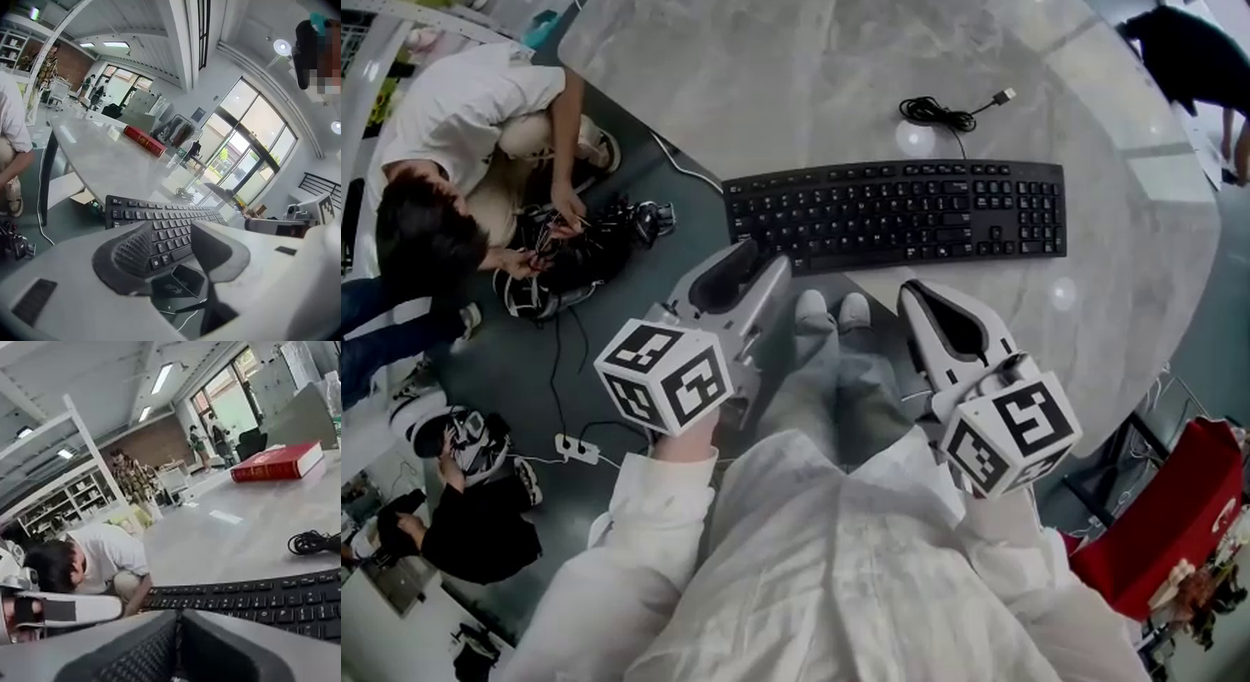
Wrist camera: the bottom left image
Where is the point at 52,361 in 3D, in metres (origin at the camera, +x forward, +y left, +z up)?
(1.957, 1.480, 1.856)

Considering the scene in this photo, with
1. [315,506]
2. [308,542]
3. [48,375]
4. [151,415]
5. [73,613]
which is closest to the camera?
[73,613]

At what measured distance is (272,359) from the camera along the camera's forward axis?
2407 millimetres

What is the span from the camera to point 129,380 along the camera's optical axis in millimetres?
3454

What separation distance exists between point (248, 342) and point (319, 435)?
2250 millimetres

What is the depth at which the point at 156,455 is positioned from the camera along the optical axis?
16.325ft

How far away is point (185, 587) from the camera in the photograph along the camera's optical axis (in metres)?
0.293

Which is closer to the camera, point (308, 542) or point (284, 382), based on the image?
point (308, 542)

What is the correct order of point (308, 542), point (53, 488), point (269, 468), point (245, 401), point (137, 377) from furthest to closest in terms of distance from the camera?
point (245, 401)
point (137, 377)
point (53, 488)
point (269, 468)
point (308, 542)

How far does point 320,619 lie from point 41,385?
11.285 ft

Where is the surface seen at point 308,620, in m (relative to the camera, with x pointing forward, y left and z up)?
(0.150, -0.129, -0.102)

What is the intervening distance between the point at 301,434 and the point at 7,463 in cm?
361.9

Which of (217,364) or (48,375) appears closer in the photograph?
(48,375)

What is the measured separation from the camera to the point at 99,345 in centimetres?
213.8

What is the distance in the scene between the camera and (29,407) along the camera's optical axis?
234.1cm

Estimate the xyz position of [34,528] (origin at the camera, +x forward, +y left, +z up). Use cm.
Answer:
(471.4, 355.1, -42.1)

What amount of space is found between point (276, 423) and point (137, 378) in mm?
2726

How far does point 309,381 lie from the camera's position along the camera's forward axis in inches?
82.82

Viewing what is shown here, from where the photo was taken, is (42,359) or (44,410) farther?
(44,410)

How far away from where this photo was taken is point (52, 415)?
10.467 ft

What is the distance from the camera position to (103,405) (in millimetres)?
3910

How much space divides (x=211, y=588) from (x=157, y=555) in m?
0.243

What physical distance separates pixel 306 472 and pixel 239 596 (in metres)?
0.446
